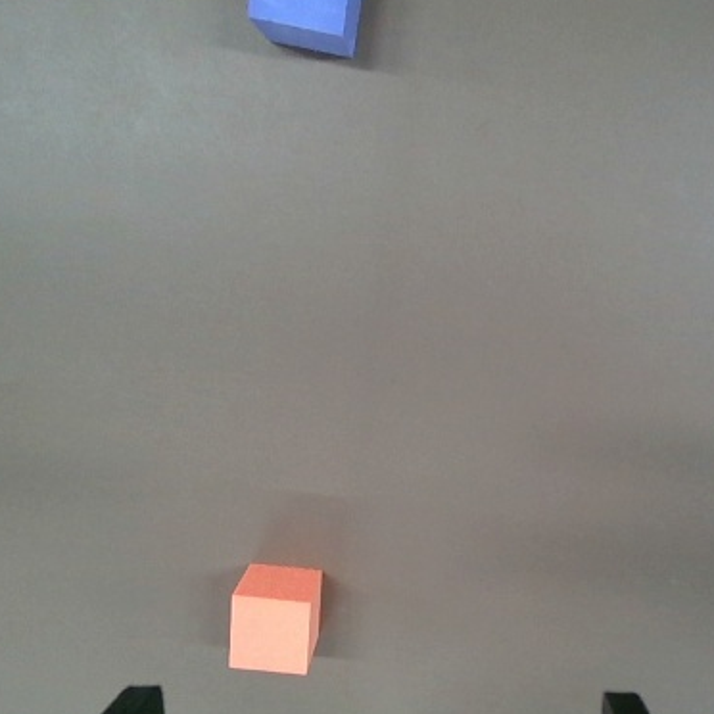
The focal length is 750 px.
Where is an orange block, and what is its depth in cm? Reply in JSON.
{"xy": [277, 599], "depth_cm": 55.5}
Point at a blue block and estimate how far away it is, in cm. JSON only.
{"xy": [308, 10], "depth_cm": 45.3}
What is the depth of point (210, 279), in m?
0.55
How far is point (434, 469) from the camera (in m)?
0.59
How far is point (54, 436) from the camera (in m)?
0.58
